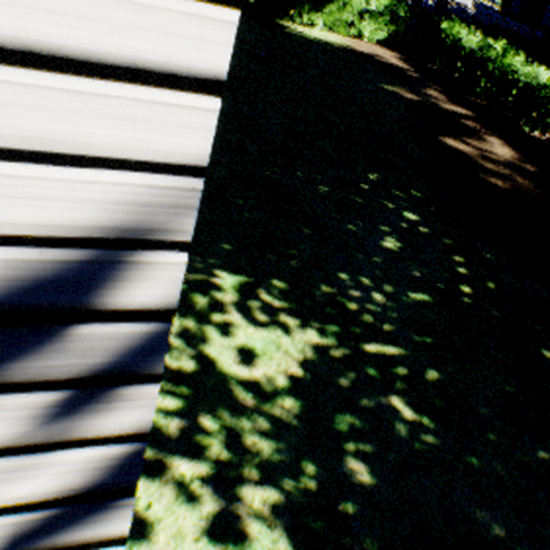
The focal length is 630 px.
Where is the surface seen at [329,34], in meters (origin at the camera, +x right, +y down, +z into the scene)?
(2.62, -11.70, 28.93)

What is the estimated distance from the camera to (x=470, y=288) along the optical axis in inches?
434

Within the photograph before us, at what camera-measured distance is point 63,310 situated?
4.39 feet

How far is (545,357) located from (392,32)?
24288 mm

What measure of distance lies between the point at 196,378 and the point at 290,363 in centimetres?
121

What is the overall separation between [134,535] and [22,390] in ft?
17.4

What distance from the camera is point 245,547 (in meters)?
6.37

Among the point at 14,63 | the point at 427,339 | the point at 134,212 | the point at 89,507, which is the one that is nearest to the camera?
the point at 14,63

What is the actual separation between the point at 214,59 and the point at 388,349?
8.33 m

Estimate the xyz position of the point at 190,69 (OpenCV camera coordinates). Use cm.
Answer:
(-15, -37, 111)

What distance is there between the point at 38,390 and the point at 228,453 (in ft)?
19.6

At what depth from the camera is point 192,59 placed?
3.61 ft

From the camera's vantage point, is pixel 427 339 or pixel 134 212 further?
pixel 427 339

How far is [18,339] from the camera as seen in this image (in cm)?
135

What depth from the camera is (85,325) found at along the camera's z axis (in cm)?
137

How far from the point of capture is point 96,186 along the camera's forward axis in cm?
120

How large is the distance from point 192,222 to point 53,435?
56 cm

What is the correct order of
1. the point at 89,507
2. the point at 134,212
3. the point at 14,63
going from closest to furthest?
1. the point at 14,63
2. the point at 134,212
3. the point at 89,507

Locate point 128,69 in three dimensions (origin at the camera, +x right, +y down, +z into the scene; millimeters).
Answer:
(-245, -356, 1089)

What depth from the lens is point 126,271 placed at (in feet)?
4.34

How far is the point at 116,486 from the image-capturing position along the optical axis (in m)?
1.66

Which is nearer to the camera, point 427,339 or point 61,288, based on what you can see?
point 61,288

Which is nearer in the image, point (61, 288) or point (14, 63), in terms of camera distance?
point (14, 63)
